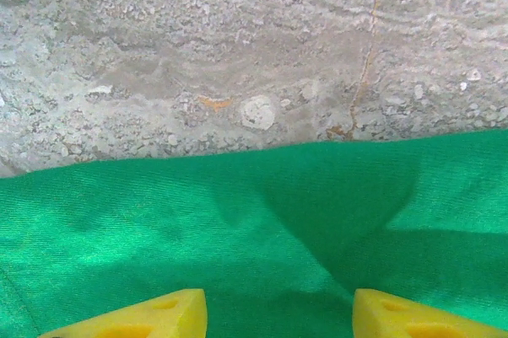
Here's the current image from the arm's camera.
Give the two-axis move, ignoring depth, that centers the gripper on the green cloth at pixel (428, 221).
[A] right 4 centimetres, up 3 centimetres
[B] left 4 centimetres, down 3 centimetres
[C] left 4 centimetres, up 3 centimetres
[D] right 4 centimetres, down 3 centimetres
A
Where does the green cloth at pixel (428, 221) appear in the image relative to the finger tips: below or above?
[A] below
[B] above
B
